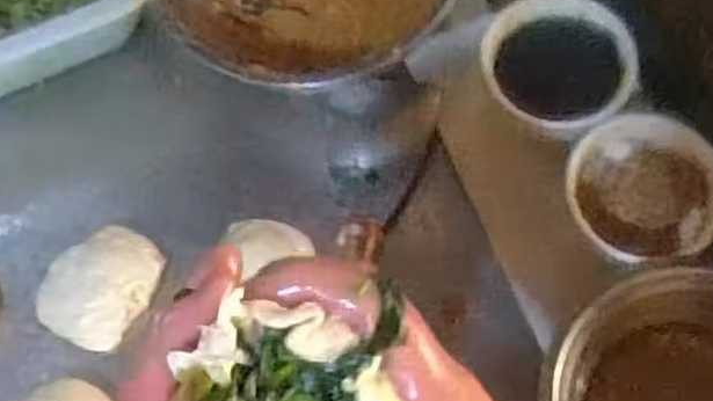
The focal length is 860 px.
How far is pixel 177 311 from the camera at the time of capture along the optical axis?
250 millimetres

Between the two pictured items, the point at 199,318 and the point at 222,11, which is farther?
the point at 222,11

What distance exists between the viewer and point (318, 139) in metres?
0.653

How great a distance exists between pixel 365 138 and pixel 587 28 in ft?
0.591

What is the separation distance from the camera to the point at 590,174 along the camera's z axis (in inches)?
20.92

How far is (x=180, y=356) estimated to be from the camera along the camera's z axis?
0.791ft

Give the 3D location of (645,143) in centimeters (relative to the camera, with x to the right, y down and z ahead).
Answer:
(18.3, -3.7, 53.0)

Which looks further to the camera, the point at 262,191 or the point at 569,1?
the point at 262,191

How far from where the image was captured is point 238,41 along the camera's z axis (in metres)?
0.645

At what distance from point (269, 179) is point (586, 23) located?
0.864 feet

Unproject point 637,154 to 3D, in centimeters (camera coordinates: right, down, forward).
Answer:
(17.8, -2.9, 53.3)

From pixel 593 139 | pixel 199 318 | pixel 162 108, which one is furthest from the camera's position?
pixel 162 108

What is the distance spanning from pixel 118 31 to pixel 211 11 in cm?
6.6

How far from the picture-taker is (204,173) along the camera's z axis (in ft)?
2.207

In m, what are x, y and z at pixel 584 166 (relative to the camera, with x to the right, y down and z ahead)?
(0.144, -0.022, 0.530)

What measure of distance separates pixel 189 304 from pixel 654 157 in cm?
36.9

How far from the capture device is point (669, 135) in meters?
0.523

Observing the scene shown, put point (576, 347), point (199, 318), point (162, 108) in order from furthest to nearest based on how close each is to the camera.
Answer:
point (162, 108) → point (576, 347) → point (199, 318)

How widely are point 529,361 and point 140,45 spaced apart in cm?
35.7

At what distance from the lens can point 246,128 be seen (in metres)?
0.662

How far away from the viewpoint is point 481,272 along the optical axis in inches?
21.94

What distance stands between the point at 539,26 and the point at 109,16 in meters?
0.294
